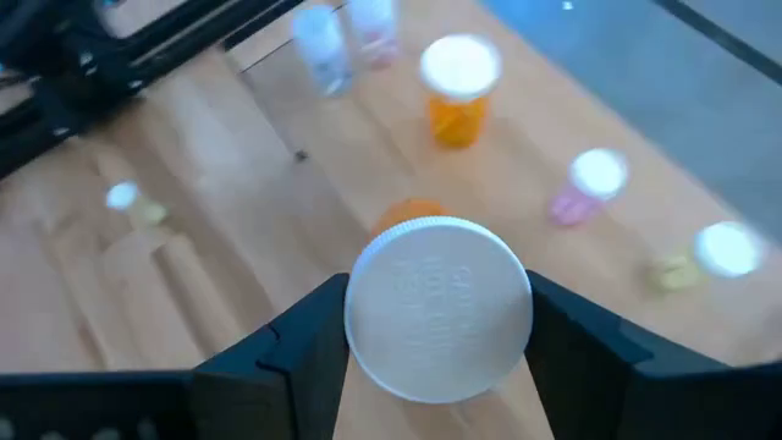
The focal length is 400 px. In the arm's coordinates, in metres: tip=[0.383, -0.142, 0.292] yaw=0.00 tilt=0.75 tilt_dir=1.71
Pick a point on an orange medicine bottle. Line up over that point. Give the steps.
Orange medicine bottle: at (439, 307)
Spot straight below the gripper: (437, 289)
Gap right in the picture ≈ 0.001 m
Gap up in the picture ≈ -0.008 m
Picture right, in the arm's axes = (cos(yaw), sin(yaw)) = (cos(0.00), sin(0.00)) = (1.000, 0.000)
Picture up, in the arm's axes = (-sin(yaw), cos(yaw)) = (0.000, 1.000)
Move = gap right × picture right + gap up × picture up = 0.001 × (1.000, 0.000) + (-0.008) × (0.000, 1.000) = (0.001, -0.008) m
New position = tip + move = (0.383, -0.142) + (0.001, -0.008) = (0.384, -0.150) m
Distance to move = √(0.001² + (-0.008)²) = 0.008 m
Lined up to begin with (within 0.02 m)? 0.008 < 0.02, so yes
